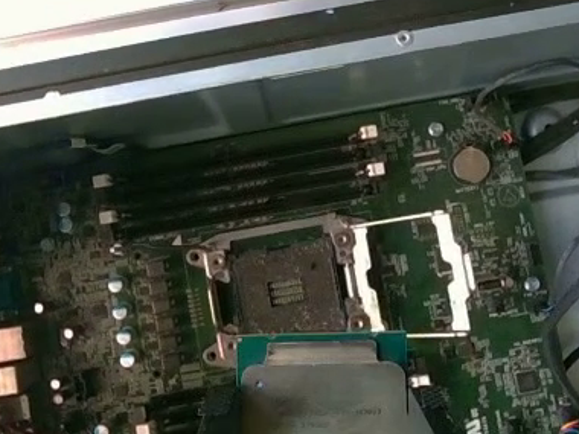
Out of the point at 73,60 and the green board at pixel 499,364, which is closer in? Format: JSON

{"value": "point at 73,60"}

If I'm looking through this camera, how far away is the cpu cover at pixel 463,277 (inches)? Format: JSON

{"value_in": 13.3}

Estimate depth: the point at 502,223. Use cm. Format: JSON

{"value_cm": 33.8}

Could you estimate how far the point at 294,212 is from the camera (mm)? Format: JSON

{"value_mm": 339}

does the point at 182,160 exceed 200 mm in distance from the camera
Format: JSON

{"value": true}

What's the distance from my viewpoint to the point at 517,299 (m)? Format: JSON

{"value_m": 0.337}

